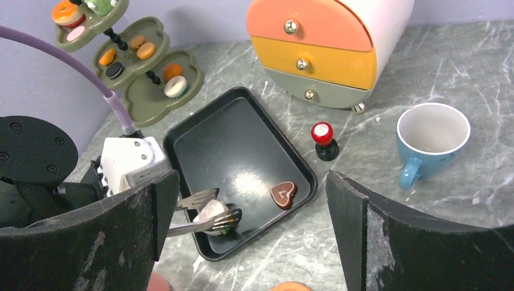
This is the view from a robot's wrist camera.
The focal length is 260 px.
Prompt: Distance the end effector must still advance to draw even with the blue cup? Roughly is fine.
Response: 18 centimeters.

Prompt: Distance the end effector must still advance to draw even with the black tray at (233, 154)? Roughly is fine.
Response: 26 centimeters.

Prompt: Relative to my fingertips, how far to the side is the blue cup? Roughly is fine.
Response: Right: 26 centimeters.

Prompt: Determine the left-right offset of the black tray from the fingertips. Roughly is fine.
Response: Left: 6 centimeters.

